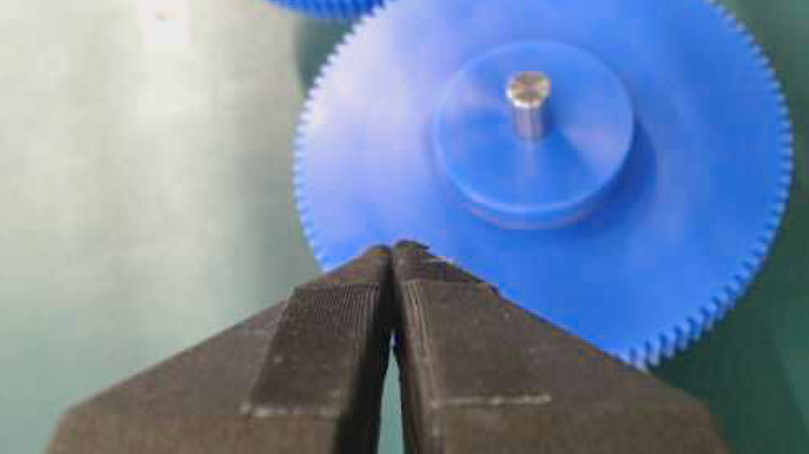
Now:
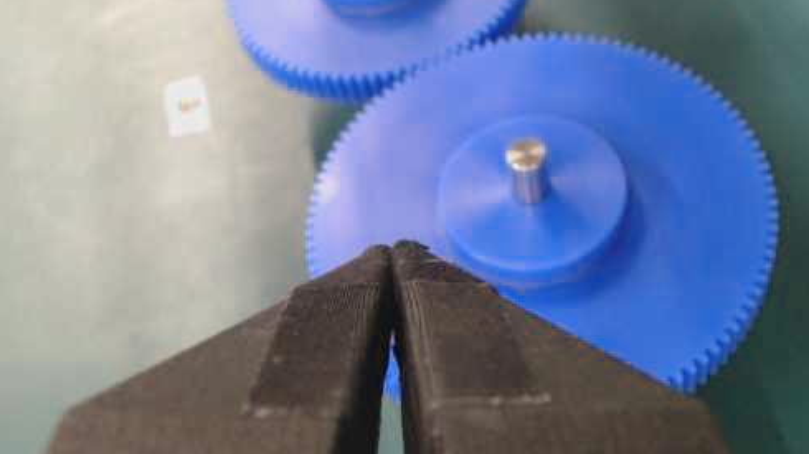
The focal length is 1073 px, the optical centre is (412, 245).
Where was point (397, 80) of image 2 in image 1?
out of view
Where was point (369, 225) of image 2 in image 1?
[360, 160]
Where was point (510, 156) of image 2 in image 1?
[511, 91]
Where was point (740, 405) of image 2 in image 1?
[744, 345]
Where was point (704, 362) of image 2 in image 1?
[712, 312]
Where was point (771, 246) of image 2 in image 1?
[786, 187]
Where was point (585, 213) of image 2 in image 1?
[588, 153]
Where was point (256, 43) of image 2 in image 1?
out of view
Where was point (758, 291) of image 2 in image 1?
[770, 236]
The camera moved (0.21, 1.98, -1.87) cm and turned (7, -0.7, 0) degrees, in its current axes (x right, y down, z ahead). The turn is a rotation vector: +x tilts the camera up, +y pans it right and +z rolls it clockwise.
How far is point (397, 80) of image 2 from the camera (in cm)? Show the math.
In image 1: out of view, so can't triangulate
Estimated depth ≈ 37.8 cm
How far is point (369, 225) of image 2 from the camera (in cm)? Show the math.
In image 1: (360, 160)
Lens distortion: small
Corrected for the turn = (360, 160) rotated by (-7, 0.7, 0) degrees = (373, 291)
Parallax in y = 291 - 225 = 66 px
Pixels from centre = 291 - 245 = 46 px
Depth = (focal length × move down - pixels from centre × move ahead) / parallax = (1073 × 1.98 - 46 × (-1.87)) / 66 = (2124.54 - (-86.02)) / 66 = 2210.56 / 66 = 33.5 cm
